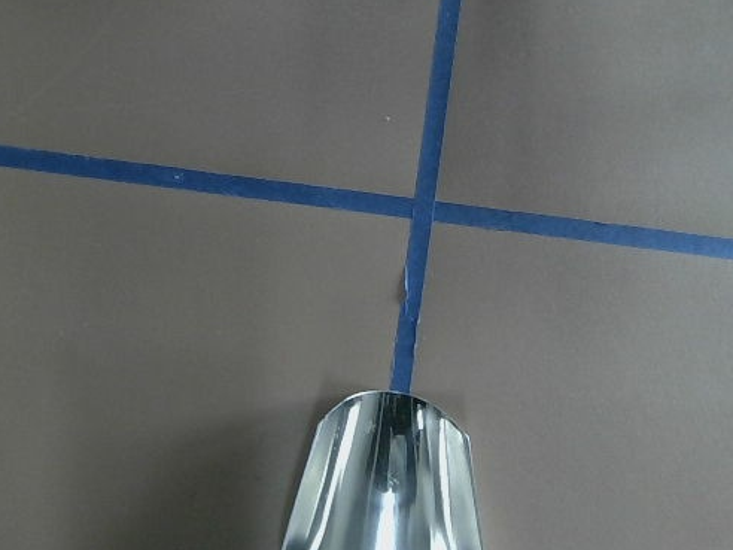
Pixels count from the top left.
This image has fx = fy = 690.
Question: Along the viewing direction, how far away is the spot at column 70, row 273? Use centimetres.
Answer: 32.9cm

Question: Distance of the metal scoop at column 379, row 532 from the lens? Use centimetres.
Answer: 31.1cm

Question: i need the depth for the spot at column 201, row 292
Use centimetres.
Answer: 33.1cm

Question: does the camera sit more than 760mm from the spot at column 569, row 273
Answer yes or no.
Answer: no

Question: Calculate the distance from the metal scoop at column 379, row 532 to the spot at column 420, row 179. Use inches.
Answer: 6.6in

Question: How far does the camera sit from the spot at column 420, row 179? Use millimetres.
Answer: 335mm

